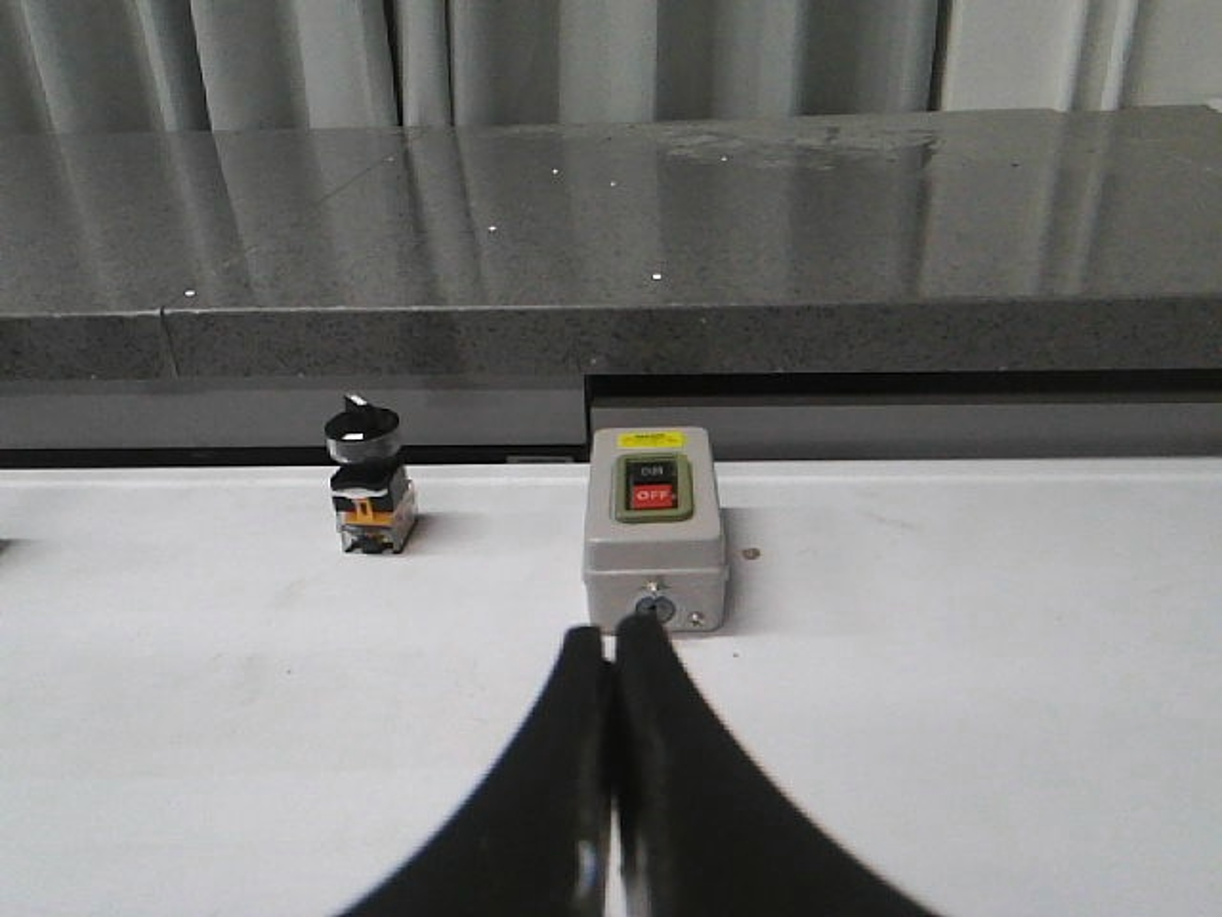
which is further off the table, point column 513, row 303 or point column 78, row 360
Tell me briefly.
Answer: It's point column 513, row 303.
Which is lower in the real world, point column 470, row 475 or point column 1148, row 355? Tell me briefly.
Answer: It's point column 470, row 475.
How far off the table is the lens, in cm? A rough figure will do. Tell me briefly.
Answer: It's 26 centimetres up.
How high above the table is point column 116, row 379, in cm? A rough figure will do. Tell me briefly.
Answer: It's 5 centimetres up.
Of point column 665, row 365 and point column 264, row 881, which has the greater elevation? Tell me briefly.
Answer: Point column 665, row 365 is higher.
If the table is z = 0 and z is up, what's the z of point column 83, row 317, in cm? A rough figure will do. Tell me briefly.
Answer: It's 9 centimetres up.
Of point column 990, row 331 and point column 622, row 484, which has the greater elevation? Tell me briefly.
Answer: It's point column 990, row 331.
